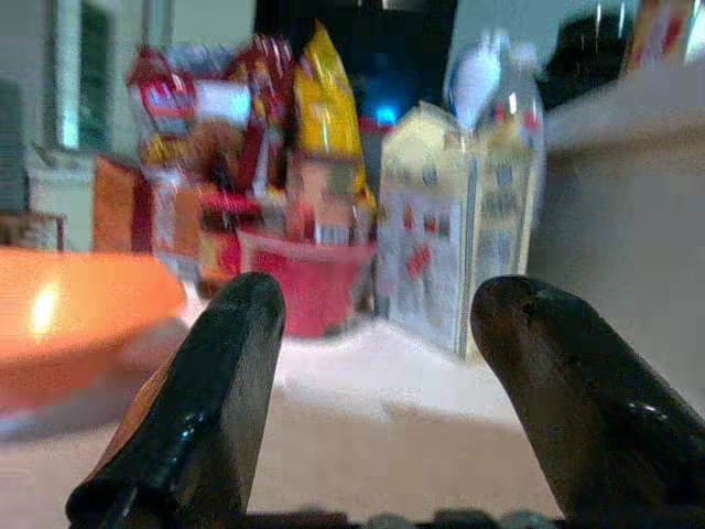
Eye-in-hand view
What distance is pixel (339, 342) from the camera at, in cm?
39.2
Identify whichever of pixel (177, 353) and pixel (98, 347) lies farther from the camera.
pixel (98, 347)
How far off is pixel (627, 346) from whoever took this picture, in cm?
6.8
Is pixel (182, 61) nearer to the camera than pixel (231, 214), or the other way round?
pixel (231, 214)
Estimate the distance that separates pixel (502, 173) and pixel (182, 61). Give it in cm.
39.5
What is the depth value of pixel (502, 173), in cm?
35.4
